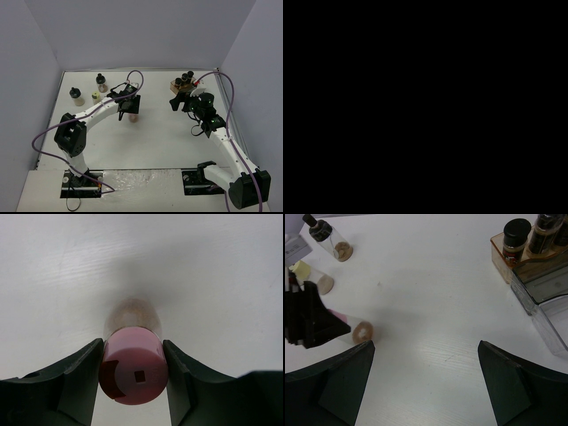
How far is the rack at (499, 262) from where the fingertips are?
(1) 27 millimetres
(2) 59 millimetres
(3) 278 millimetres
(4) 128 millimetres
3
